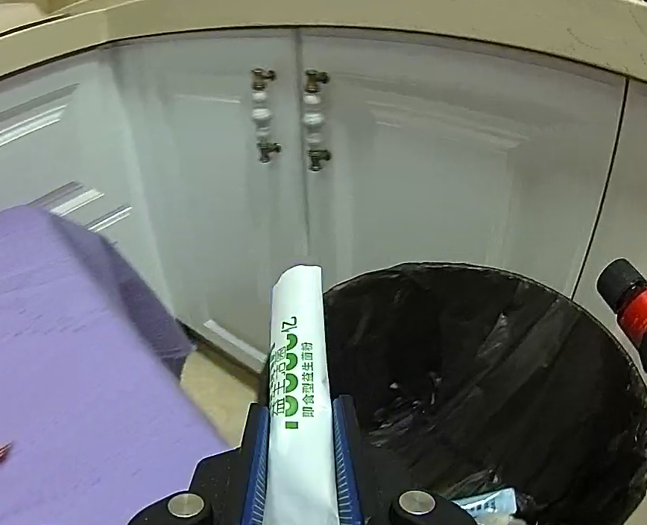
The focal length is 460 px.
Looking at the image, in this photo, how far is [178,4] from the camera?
0.511 meters

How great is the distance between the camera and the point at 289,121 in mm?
530

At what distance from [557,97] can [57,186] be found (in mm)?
732

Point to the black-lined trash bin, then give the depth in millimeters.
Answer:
[577, 325], 324 millimeters

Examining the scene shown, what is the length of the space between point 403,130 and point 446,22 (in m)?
0.133

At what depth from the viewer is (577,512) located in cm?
25.2

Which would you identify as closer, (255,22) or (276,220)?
(255,22)

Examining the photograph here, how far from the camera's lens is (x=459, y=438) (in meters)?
0.370

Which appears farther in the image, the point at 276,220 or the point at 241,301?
the point at 241,301

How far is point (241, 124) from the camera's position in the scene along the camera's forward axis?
58.4cm

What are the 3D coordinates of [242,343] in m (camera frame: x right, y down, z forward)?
(-0.158, 0.158, 0.875)

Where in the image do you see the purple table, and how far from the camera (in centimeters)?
[55, 340], 21.0 centimeters

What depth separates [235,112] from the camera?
0.580 metres

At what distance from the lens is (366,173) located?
0.507 meters

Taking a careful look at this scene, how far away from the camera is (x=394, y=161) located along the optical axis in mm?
476

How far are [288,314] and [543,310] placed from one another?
286 millimetres

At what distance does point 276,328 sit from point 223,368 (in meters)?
0.902

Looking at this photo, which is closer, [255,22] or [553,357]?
[553,357]

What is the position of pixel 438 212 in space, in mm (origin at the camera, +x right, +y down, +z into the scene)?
(122, -54, 473)
